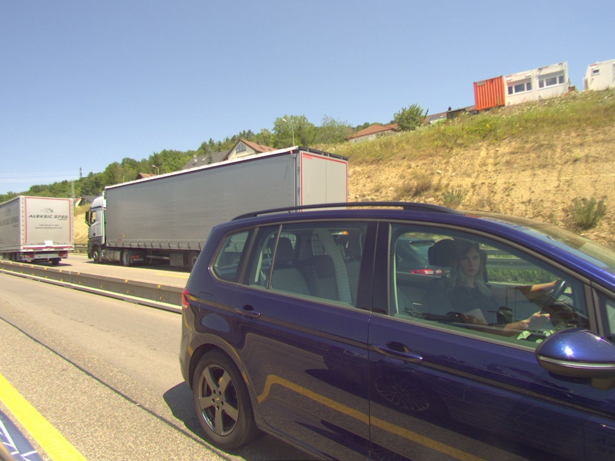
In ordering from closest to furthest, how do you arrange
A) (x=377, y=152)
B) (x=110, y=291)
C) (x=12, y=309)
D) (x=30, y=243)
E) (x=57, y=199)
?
(x=12, y=309), (x=110, y=291), (x=30, y=243), (x=57, y=199), (x=377, y=152)

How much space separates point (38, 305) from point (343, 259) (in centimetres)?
820

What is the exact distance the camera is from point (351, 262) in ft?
10.6

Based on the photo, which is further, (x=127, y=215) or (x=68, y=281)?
(x=127, y=215)

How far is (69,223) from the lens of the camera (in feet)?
61.8

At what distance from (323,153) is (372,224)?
29.6 ft

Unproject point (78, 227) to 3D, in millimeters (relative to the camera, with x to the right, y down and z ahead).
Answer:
(-11471, -140, 19173)

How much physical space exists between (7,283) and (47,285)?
2287 millimetres

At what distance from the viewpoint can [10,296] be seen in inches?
388

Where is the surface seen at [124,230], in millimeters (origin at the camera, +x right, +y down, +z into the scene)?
(-8755, -13, 18296)

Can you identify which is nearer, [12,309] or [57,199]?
[12,309]

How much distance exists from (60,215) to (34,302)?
11427 millimetres

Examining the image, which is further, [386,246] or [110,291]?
[110,291]

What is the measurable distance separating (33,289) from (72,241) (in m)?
8.48

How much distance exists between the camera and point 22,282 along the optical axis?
13.0 meters

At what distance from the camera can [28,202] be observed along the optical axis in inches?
681

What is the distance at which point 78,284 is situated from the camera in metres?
10.7

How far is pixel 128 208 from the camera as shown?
59.1ft

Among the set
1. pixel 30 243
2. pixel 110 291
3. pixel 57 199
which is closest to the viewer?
pixel 110 291

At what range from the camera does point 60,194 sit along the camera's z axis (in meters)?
18.6

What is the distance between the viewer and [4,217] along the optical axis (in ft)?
65.5

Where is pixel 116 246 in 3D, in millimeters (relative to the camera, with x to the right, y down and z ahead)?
(-9402, 772, 18863)

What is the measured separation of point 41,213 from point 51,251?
2.92 metres
